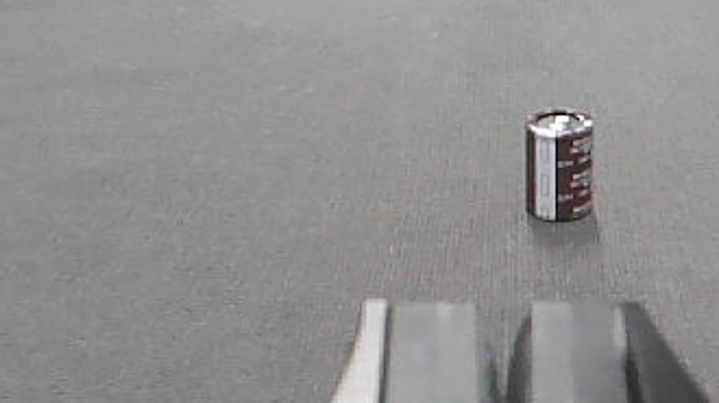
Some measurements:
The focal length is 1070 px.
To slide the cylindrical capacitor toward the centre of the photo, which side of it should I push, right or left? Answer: Right
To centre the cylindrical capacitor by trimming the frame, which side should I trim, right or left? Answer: Left
